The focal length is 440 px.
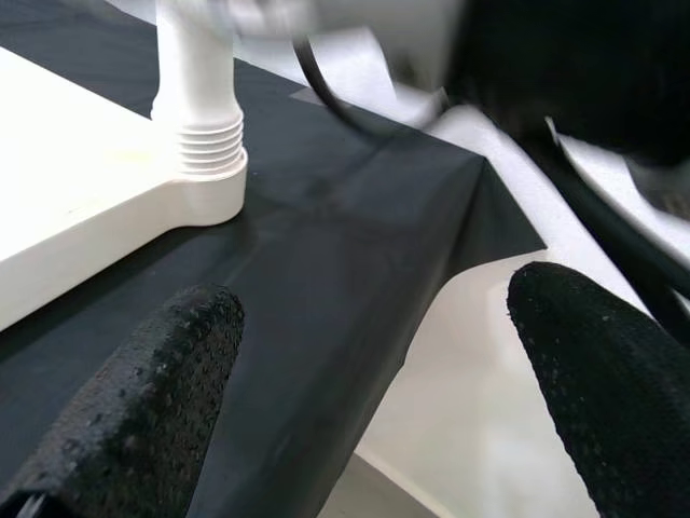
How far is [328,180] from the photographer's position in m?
0.339

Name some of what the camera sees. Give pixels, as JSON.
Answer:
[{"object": "light floor", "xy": [464, 431]}]

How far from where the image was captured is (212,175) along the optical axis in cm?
25.3

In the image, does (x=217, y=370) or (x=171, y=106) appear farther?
(x=171, y=106)

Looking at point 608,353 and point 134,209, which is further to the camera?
point 134,209

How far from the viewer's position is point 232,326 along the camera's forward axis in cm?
9.4

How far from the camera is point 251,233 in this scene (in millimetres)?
272

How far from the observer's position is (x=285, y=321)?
222 millimetres

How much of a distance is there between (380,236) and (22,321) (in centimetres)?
20.4

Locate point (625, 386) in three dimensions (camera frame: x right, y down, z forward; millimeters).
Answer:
(41, 19, 63)

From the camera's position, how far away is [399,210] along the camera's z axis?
0.328 metres

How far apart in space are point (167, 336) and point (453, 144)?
40.7 cm

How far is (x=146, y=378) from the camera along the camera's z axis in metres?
0.062

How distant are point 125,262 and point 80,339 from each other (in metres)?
0.054

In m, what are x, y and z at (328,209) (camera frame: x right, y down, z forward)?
(-0.017, -0.033, 0.309)

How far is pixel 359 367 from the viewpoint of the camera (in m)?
0.224

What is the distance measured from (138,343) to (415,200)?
295mm

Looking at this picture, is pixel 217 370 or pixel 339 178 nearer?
pixel 217 370
